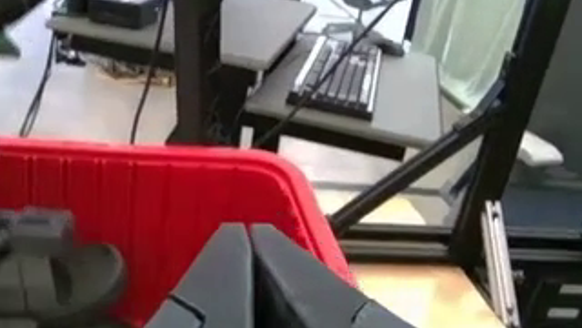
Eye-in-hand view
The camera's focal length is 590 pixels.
### how far the point at (x=341, y=214) from the point at (x=339, y=119)
[m]
0.317 metres

### distance camera the point at (x=413, y=73)
[m]
1.357 metres

### I'm trying to figure out how much farther back the point at (x=526, y=57) is than the point at (x=71, y=159). Any idea, in m?
0.208 metres

### How far is the point at (x=339, y=119) from me, looking through this camera, in m?
1.044 metres

### Measure how much further back the point at (x=237, y=126) is relative to the point at (x=341, y=214). [m]
0.308 metres

### Determine whether the point at (x=280, y=223) is positioned at a distance of less than 0.2 metres from the camera. Write 1 for yes and 0 for no.
0

### How long would a straight line from the point at (x=71, y=159) to the point at (x=413, y=73) be, in m?
0.990 metres

